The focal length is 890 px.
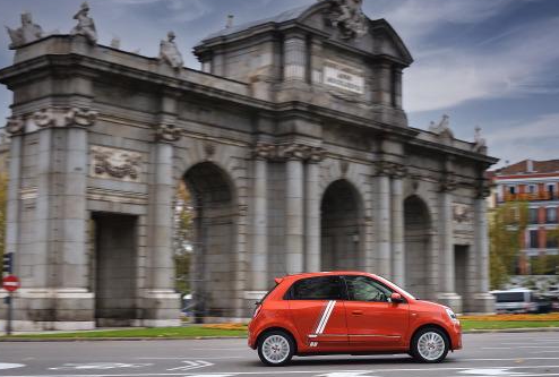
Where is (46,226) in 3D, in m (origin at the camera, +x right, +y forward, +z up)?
(-8.64, 33.10, -1.43)

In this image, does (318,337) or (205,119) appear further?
(205,119)

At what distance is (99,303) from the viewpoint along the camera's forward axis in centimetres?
3726

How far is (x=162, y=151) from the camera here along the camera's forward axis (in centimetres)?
3671

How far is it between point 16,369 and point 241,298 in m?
25.1

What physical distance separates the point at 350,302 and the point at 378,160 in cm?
3201

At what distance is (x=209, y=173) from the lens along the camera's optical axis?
4128cm

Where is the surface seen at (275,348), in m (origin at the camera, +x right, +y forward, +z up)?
(-0.07, 15.83, -2.85)

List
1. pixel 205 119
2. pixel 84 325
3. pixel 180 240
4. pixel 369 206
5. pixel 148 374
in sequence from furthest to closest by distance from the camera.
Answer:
pixel 180 240 > pixel 369 206 > pixel 205 119 > pixel 84 325 > pixel 148 374

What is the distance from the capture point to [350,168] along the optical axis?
151 feet

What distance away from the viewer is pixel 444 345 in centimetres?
1582

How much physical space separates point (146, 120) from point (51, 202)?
567cm

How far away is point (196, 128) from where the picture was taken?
39.0 meters

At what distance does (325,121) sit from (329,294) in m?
27.9

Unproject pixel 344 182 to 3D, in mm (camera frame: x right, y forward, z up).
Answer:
(3412, 46486, 297)

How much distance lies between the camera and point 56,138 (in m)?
33.6

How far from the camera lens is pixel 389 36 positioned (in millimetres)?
49158

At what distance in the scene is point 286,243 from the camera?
1618 inches

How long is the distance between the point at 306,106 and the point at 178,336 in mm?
17052

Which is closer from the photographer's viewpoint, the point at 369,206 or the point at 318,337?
the point at 318,337

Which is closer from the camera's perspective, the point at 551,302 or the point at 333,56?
the point at 333,56

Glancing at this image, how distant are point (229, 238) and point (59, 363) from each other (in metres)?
24.4

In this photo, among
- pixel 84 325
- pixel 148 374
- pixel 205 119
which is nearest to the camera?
pixel 148 374
